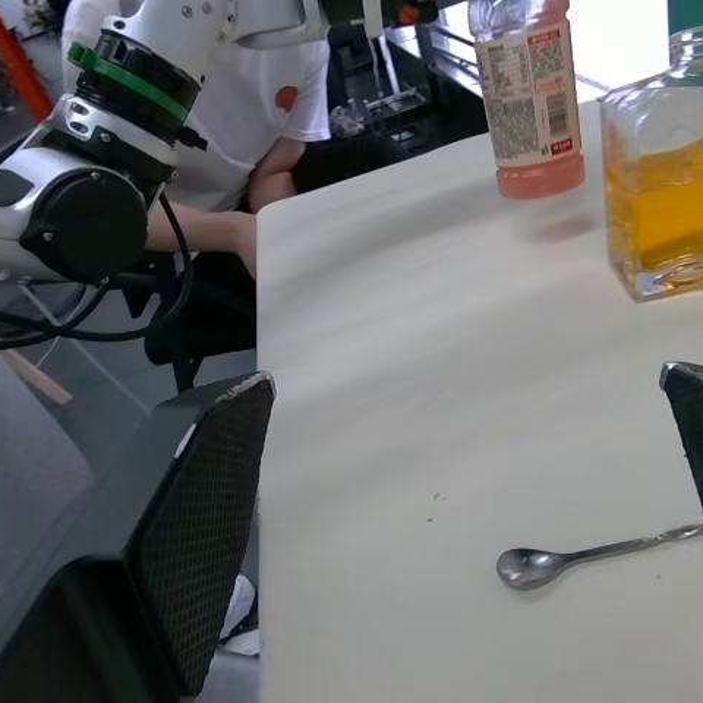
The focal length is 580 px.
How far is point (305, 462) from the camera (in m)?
0.317
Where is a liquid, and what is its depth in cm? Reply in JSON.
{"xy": [689, 211], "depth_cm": 32.3}
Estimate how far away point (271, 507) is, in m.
0.298
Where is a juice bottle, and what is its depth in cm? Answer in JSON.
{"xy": [523, 35], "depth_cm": 34.9}
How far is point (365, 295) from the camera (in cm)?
43.2
